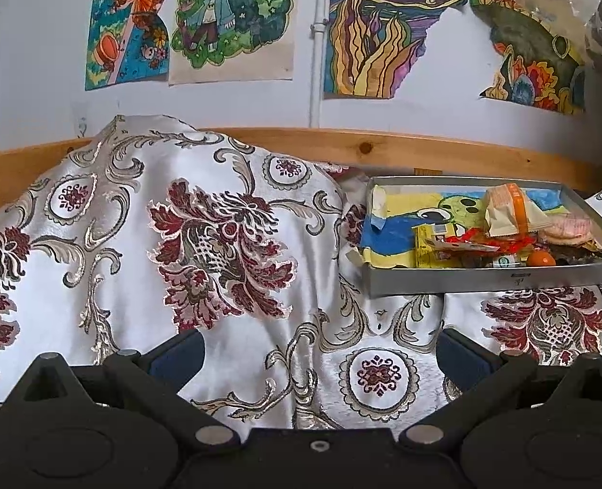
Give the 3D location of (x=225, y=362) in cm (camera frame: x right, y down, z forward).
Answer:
(-5.9, 9.1, 26.5)

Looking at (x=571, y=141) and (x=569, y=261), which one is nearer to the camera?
(x=569, y=261)

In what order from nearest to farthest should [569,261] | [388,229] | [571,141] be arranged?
[569,261]
[388,229]
[571,141]

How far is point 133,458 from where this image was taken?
0.161 feet

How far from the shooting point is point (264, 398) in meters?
0.246

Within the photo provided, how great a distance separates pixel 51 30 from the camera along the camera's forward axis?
2.130ft

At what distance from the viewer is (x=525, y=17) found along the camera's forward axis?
18.88 inches

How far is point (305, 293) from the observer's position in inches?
13.24

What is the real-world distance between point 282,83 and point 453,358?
0.607m

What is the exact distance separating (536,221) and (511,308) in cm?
11.6

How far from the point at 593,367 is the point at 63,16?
1.100 meters

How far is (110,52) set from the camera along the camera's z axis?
2.118ft

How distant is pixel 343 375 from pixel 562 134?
0.631 meters

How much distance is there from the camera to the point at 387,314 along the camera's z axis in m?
0.370

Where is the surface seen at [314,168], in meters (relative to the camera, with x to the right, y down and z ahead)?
(0.019, -0.106, 0.494)

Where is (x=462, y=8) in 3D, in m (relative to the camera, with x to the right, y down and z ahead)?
(0.292, -0.439, 0.510)

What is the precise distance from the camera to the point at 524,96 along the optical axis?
1.765ft

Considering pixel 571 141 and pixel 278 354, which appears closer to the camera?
pixel 278 354

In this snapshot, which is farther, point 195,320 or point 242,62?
point 242,62

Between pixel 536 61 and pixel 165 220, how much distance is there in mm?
686

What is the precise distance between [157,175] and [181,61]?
16.13 inches

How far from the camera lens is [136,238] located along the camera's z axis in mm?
313

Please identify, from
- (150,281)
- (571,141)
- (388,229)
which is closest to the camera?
(150,281)
